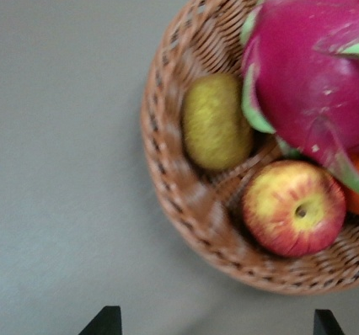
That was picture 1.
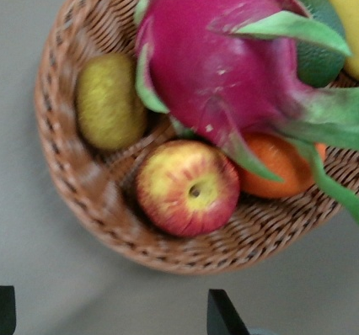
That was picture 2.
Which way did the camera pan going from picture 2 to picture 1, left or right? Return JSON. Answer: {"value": "left"}
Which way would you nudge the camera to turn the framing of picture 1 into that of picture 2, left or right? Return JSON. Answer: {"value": "right"}
